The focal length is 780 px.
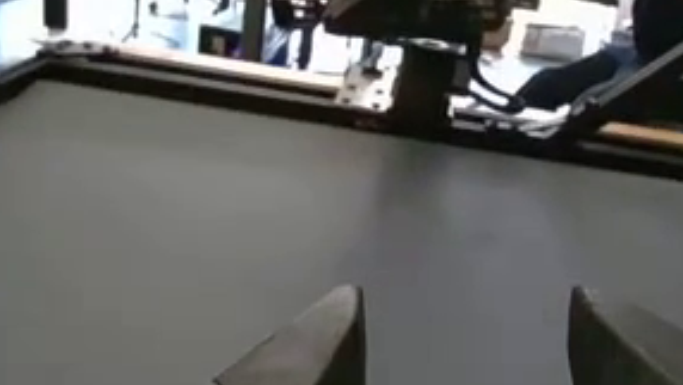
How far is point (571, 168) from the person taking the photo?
73.7 centimetres

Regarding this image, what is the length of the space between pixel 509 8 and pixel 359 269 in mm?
213

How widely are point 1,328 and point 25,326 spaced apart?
0.42 inches

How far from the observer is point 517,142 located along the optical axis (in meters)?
0.76

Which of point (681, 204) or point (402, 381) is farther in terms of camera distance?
point (681, 204)

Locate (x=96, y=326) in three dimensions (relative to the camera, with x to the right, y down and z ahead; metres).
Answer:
(-0.124, 0.068, 0.405)

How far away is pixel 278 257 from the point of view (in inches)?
19.58

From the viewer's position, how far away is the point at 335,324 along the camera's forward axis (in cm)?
9.1

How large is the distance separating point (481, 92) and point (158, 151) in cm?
33.6

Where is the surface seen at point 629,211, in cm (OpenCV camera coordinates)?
(25.0, 1.6, 65.5)

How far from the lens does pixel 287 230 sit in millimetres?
535

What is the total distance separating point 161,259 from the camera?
475mm

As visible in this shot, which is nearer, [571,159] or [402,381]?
[402,381]

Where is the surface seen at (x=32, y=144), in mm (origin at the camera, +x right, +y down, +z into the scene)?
(-238, -37, 618)

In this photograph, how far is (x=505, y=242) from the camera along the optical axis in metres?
0.56

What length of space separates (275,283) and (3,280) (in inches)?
5.86

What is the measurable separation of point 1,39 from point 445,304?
3952 millimetres

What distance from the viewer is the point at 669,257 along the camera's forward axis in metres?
0.57

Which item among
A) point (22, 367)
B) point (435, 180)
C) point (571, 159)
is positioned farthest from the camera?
point (571, 159)

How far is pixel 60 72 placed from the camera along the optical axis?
0.78m

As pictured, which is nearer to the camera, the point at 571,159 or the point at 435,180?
the point at 435,180

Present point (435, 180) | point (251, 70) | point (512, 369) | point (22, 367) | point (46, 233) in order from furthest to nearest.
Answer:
point (251, 70) > point (435, 180) > point (46, 233) > point (512, 369) > point (22, 367)

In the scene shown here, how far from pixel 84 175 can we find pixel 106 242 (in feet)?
0.36
